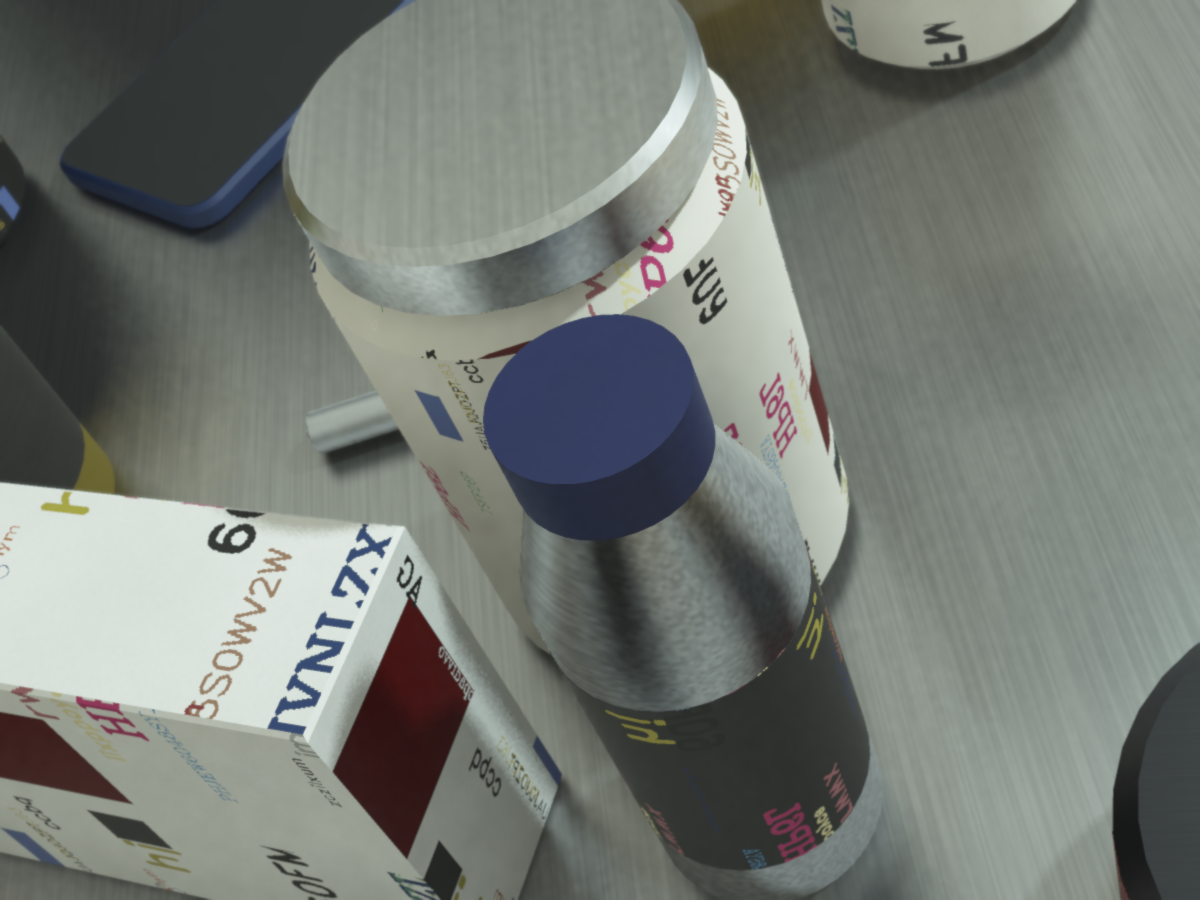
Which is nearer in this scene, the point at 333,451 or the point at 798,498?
the point at 798,498

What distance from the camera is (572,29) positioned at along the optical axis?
0.905 feet

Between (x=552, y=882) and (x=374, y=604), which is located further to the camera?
(x=552, y=882)

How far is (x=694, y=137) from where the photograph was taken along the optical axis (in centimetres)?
26.1

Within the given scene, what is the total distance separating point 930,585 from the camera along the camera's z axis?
337 mm

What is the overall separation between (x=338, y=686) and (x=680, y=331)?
77 millimetres

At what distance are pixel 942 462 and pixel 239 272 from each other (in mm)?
207

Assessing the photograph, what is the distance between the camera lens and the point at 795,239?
0.408 meters

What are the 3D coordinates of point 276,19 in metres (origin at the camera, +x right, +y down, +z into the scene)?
(-0.100, -0.132, 0.520)

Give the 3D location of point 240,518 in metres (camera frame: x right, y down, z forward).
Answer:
(-0.060, 0.011, 0.281)

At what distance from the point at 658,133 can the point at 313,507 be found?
0.175m

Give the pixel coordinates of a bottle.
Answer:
(684,610)

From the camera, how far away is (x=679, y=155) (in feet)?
0.845

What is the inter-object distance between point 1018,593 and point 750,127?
161 mm

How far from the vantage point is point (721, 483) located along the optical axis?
23.8 centimetres

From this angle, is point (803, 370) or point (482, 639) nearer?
point (803, 370)

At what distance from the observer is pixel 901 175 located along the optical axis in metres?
0.411

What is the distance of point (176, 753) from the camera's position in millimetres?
272
